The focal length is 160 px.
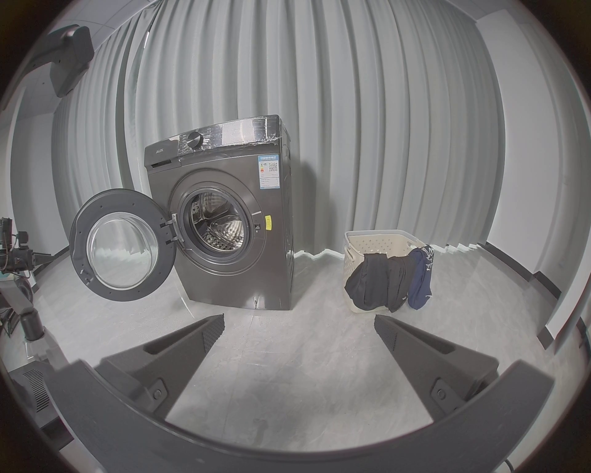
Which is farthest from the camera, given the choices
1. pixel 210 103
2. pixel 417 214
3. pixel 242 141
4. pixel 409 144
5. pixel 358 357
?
pixel 417 214

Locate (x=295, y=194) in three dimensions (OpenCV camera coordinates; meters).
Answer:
(0.001, -0.292, 1.099)

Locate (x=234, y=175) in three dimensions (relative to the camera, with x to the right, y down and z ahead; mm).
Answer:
(-207, -207, 503)

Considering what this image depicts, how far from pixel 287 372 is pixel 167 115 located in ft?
5.793

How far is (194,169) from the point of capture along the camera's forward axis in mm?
499

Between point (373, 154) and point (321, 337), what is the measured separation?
1111mm

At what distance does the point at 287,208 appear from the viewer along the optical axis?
2.141 ft

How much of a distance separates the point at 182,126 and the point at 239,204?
100.0cm

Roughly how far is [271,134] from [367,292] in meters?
0.663

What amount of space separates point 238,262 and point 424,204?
145.4cm

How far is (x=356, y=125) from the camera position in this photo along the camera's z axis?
849 mm

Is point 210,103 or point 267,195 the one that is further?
point 210,103

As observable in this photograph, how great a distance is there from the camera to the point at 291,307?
0.799 meters

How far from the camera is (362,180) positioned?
105.1 cm

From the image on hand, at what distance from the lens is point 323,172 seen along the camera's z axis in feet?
3.348

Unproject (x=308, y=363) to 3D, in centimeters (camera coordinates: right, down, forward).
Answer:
(4.8, 49.5, 52.2)

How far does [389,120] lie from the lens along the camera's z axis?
86.8cm

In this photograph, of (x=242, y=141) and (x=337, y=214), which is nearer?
(x=242, y=141)

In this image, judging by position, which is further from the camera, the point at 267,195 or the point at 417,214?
the point at 417,214

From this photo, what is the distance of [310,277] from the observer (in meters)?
1.026

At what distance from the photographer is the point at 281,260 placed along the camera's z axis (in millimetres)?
632

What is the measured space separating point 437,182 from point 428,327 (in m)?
1.090

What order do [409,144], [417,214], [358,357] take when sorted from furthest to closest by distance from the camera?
[417,214] → [409,144] → [358,357]
